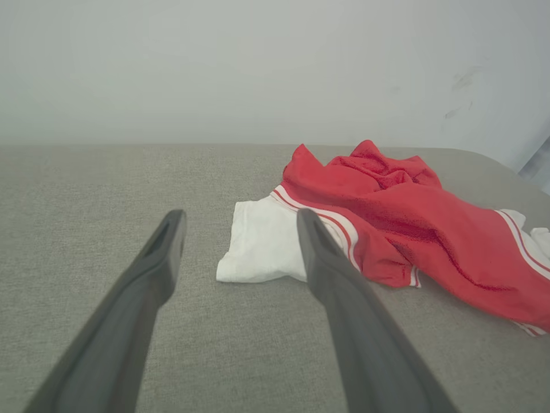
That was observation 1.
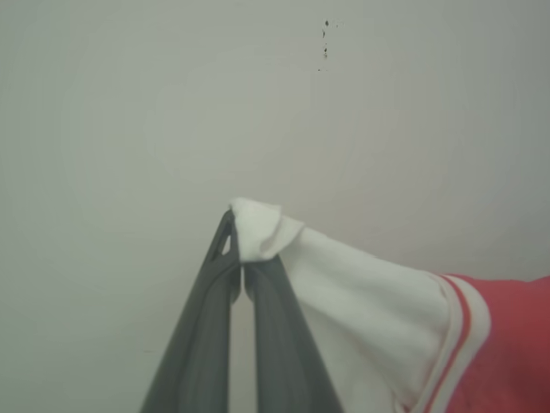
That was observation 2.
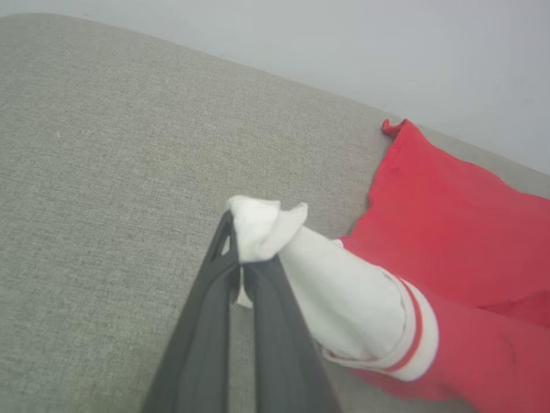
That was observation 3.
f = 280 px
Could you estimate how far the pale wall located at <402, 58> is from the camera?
55.0 centimeters
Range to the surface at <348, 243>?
23.1 centimeters
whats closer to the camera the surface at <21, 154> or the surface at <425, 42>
the surface at <21, 154>
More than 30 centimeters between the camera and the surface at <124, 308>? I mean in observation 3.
no
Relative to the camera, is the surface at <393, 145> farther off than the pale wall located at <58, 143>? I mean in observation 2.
yes
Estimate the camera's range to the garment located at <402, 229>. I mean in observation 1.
26.9 centimeters
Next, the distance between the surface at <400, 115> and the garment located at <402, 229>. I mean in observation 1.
55.5 centimeters
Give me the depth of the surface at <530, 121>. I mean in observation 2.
36.9 centimeters
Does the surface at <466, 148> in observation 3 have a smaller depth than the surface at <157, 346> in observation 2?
no
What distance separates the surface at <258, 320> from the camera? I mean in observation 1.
22.5 centimeters
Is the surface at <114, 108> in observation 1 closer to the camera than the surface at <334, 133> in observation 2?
no
